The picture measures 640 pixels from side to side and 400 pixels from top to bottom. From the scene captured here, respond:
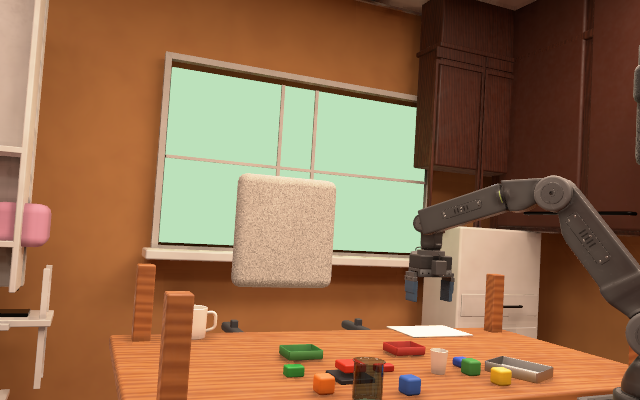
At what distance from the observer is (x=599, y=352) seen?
4.077 metres

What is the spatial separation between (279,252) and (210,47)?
5.959ft

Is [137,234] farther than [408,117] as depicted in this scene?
No

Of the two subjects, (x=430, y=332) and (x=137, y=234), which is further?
(x=137, y=234)

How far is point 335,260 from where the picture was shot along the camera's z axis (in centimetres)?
379.8

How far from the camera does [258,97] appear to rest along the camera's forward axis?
3.810 meters

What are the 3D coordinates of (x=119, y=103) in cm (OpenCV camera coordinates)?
(-130.1, -62.6, 353.7)

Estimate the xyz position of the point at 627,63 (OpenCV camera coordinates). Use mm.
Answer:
(1883, -836, 3338)

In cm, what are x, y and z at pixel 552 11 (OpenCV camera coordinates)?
(167.4, -135.7, 392.5)

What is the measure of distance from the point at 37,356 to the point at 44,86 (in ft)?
5.381

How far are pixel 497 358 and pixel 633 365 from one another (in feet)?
2.243

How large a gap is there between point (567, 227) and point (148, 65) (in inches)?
123.49

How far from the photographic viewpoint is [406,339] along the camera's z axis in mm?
2010

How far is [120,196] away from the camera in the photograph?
3.528 metres

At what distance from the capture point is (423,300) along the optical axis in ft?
13.578

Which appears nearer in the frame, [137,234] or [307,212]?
[307,212]

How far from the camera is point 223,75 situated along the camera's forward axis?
146.28 inches

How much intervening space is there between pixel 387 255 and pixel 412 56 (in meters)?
1.630

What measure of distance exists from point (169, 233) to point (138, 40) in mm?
1288

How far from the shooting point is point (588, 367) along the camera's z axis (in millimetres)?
1738

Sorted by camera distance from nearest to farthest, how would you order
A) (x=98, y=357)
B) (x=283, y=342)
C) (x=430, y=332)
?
(x=283, y=342), (x=430, y=332), (x=98, y=357)

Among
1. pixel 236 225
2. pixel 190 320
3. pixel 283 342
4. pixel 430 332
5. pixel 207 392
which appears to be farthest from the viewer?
pixel 236 225

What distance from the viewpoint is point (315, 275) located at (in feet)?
8.959
